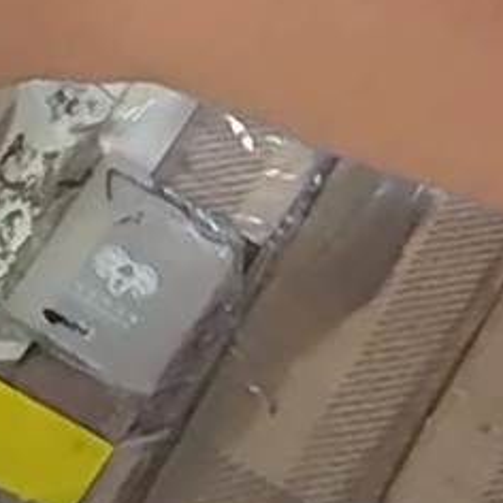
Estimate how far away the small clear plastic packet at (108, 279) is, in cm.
25.0
